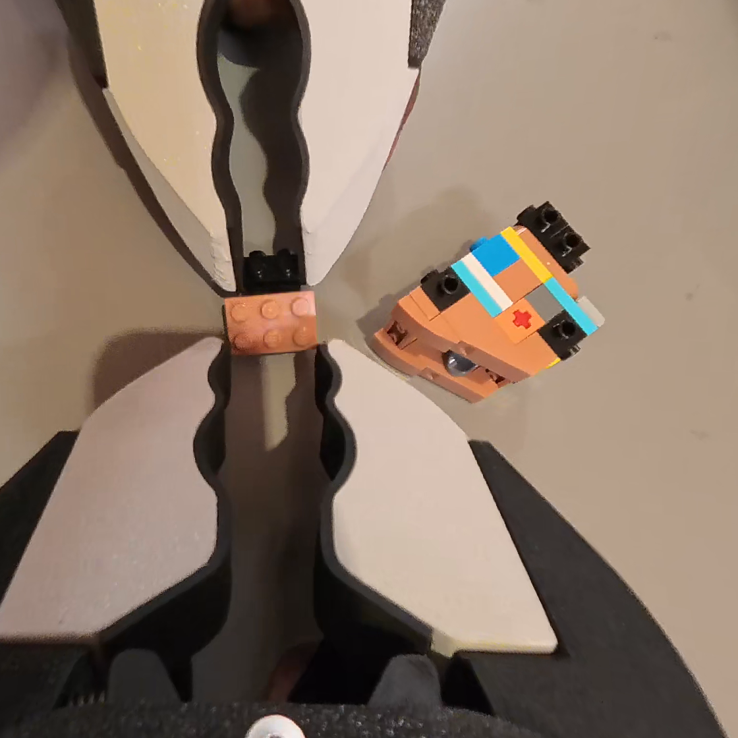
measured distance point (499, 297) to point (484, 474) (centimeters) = 5.5
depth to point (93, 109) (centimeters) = 16.0
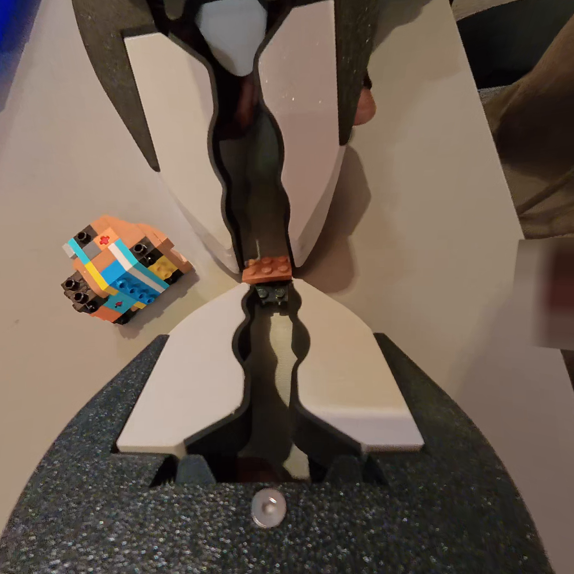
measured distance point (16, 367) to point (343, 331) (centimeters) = 17.3
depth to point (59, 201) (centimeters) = 18.1
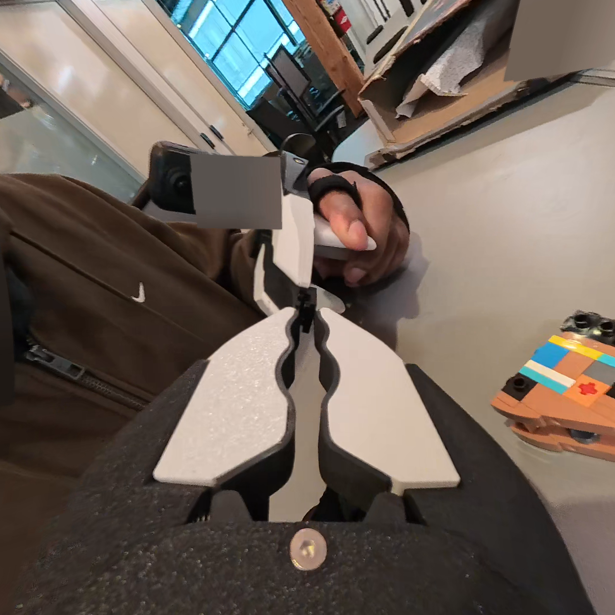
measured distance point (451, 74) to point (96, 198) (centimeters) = 43.4
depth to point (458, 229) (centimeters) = 25.0
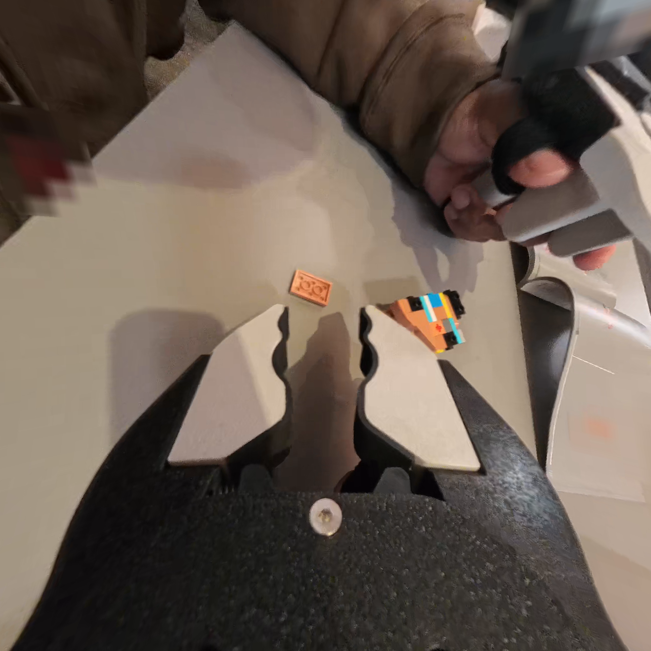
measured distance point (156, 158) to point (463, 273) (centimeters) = 23.7
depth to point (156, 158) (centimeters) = 15.9
